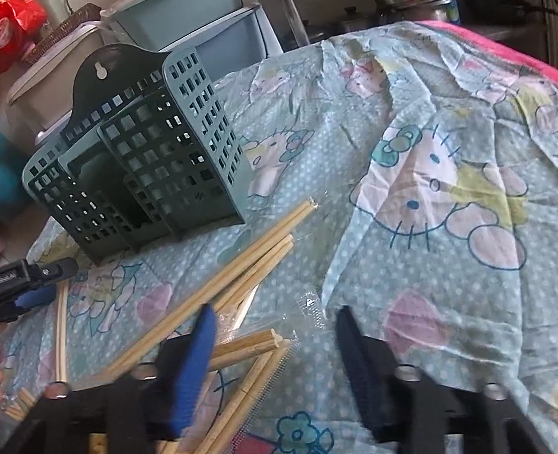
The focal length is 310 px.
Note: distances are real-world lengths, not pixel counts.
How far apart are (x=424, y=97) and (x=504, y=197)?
0.441 feet

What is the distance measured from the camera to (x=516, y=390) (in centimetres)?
8.0

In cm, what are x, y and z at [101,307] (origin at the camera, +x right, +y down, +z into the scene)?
(-14.2, 6.3, 21.2)

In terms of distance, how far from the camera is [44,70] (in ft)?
1.71

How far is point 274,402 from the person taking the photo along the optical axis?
0.12 meters

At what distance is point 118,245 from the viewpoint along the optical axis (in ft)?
0.82

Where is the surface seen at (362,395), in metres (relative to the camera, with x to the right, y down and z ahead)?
(0.023, 0.046, 0.074)

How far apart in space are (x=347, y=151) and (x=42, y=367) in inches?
12.36

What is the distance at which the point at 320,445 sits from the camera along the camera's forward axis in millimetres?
99

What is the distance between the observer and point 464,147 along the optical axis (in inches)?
6.97

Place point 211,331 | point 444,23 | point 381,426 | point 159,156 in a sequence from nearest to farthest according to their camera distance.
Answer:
point 381,426
point 211,331
point 159,156
point 444,23

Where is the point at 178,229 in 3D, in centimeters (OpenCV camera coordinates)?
(-7.7, 0.2, 23.1)

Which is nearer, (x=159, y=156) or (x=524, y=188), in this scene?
(x=524, y=188)

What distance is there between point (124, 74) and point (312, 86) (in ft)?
0.73

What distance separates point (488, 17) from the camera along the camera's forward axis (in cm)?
77.6

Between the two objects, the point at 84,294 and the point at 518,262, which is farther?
the point at 84,294

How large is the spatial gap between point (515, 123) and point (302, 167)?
6.76 inches

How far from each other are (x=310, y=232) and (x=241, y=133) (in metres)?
0.19

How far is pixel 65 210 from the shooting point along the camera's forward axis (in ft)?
0.72

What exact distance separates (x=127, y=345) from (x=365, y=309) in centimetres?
14.9

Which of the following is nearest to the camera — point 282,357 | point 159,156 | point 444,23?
point 282,357

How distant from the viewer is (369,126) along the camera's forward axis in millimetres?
241

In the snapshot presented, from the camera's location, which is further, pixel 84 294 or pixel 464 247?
pixel 84 294
